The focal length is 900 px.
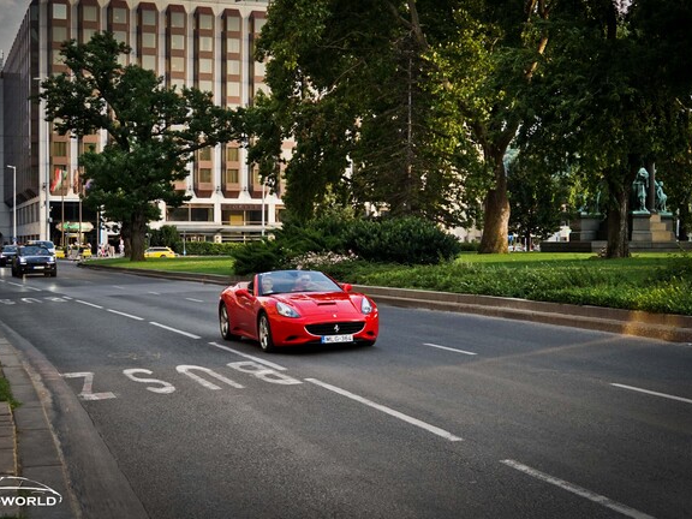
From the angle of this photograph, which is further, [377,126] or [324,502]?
[377,126]

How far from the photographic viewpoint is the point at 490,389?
34.3ft

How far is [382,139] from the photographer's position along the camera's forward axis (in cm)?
4246

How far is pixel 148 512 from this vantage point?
5844 millimetres

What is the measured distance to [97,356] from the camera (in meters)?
14.1

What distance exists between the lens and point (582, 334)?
16.5m

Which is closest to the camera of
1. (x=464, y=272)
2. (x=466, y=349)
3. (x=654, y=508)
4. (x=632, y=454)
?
(x=654, y=508)

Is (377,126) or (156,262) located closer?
(377,126)

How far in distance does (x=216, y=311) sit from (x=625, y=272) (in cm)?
1116

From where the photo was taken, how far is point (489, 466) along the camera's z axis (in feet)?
22.5

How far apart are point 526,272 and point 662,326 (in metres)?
8.20

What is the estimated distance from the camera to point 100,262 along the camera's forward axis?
221 ft

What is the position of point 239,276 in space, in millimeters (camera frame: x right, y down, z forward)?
(-4437, 727, 37585)

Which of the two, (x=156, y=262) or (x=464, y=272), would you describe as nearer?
(x=464, y=272)

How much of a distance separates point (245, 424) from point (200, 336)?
324 inches

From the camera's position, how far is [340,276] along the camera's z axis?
31.5 metres

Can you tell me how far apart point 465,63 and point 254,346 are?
23963mm

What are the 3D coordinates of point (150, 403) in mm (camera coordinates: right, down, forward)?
(-2147, 1579, 9894)

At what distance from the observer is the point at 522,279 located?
23090 millimetres

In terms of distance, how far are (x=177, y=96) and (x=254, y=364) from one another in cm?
5375

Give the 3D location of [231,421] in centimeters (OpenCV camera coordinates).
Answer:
(-112, 158, 879)

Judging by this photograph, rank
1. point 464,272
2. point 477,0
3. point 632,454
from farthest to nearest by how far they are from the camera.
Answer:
point 477,0 → point 464,272 → point 632,454

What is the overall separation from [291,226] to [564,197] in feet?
63.2
